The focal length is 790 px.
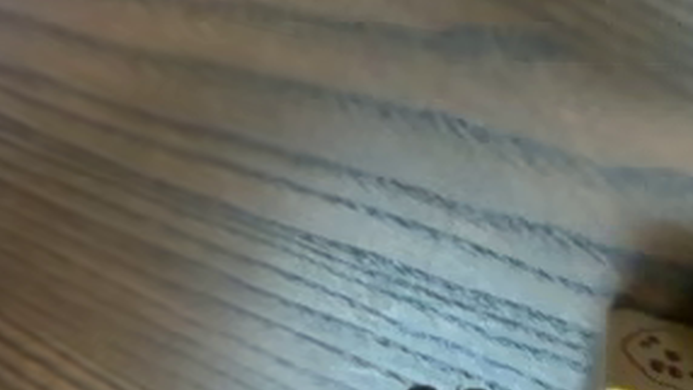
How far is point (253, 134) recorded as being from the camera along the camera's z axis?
0.549ft

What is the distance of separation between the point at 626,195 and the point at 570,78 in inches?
0.97

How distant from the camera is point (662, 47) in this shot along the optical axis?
13.4 cm

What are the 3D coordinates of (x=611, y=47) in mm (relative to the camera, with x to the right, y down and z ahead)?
(48, -27, 137)

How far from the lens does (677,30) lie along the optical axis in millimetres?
132

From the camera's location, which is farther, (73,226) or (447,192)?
(73,226)

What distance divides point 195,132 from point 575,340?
0.091m

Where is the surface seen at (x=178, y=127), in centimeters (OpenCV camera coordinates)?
(-3.5, -1.5, 17.3)

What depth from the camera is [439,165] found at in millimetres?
155

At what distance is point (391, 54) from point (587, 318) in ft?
0.215

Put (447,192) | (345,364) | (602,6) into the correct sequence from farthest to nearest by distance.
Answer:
(345,364), (447,192), (602,6)

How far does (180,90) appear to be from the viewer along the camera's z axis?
0.170m

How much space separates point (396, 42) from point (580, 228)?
0.167ft

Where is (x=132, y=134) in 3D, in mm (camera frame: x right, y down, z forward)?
(-46, -13, 178)

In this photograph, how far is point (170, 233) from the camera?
182mm

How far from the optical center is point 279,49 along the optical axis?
0.160m

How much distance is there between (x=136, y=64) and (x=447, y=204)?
0.072 m

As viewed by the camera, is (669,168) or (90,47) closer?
(669,168)

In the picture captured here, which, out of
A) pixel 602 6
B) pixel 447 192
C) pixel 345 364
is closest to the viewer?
pixel 602 6

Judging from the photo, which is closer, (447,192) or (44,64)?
(447,192)

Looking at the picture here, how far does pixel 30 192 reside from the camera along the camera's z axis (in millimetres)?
192

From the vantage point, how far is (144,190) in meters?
0.181
